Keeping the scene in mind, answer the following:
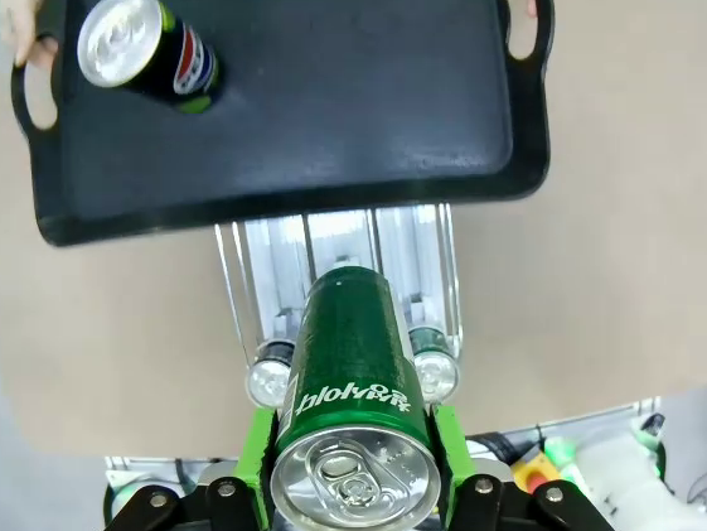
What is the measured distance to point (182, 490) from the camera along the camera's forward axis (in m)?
0.721

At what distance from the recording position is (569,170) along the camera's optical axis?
486 millimetres

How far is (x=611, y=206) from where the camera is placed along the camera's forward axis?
0.489 meters

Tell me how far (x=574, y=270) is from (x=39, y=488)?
243.8 centimetres

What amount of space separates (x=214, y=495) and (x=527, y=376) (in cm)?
50.7

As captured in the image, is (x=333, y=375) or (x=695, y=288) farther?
(x=695, y=288)

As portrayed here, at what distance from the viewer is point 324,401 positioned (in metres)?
0.119

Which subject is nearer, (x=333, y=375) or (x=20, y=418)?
(x=333, y=375)

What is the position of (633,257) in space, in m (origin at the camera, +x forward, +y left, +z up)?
(0.496, -0.346, 0.013)

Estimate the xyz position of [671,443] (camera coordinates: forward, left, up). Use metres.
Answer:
(1.440, -1.282, -0.705)

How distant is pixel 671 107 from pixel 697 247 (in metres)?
0.187

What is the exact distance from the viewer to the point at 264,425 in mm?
127

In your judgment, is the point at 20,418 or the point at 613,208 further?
the point at 20,418

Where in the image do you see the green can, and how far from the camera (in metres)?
(356, 390), 0.122 metres

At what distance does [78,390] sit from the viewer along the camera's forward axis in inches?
22.55

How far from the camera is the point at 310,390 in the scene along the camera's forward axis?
5.05 inches

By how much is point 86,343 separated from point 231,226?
0.278 metres

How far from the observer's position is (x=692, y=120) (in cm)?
46.2
